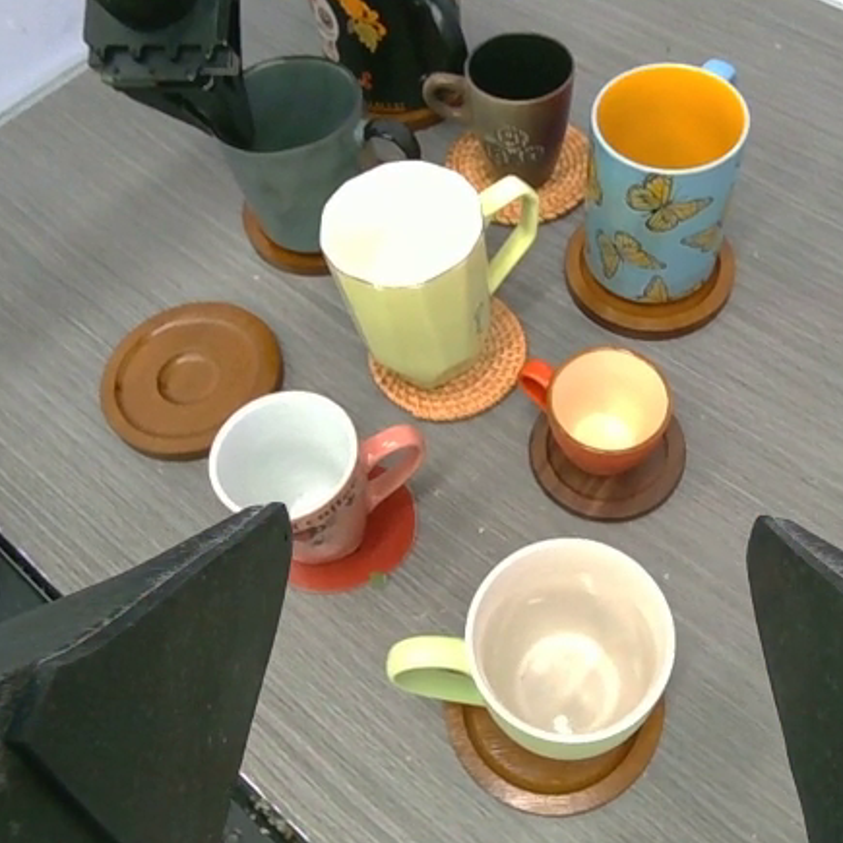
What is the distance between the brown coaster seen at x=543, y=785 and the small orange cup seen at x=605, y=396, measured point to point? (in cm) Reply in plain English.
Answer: Measured point to point, the brown coaster seen at x=543, y=785 and the small orange cup seen at x=605, y=396 are 19 centimetres apart.
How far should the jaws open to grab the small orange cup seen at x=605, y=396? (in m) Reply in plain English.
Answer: Measured across, the small orange cup seen at x=605, y=396 comes to 0.07 metres.
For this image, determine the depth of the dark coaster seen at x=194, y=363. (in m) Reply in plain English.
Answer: From the viewpoint of this photo, the dark coaster seen at x=194, y=363 is 0.52 metres away.
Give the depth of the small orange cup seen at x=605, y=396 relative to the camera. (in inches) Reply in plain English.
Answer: The small orange cup seen at x=605, y=396 has a depth from the camera of 17 inches.
